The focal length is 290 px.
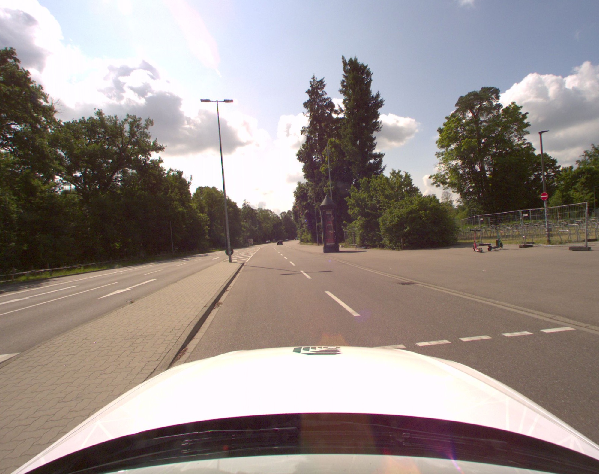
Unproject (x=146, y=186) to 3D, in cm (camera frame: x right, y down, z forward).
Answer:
(-2633, -870, 5190)

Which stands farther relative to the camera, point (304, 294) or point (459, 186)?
point (459, 186)

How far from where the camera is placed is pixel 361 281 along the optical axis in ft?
33.1

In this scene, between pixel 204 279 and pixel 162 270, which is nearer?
pixel 204 279

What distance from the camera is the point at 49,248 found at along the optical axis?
2956 cm

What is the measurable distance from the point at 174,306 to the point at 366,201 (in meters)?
23.8

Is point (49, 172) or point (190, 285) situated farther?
point (49, 172)

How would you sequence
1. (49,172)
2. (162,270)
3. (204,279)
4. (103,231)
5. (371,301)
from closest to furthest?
(371,301)
(204,279)
(162,270)
(49,172)
(103,231)

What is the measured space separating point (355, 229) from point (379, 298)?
2290cm

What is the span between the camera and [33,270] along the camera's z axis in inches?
1046

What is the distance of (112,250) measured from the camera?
138 ft

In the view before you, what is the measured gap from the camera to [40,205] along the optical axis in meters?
31.2

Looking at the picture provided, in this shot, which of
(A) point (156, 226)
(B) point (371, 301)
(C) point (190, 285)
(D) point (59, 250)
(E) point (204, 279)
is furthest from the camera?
(A) point (156, 226)

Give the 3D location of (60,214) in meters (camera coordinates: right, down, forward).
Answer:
(-25.17, -2.38, 32.11)

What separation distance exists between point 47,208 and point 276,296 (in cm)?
3452

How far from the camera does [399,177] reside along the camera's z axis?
2440cm

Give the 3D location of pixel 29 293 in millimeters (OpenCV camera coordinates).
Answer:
(-11425, 2353, 12955)

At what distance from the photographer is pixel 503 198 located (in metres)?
40.7

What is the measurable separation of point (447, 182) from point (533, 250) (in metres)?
38.7

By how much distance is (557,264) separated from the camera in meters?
9.44

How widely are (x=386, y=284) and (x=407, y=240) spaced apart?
43.3 feet

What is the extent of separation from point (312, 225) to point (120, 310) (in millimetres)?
56869

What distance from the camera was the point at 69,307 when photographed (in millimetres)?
8765
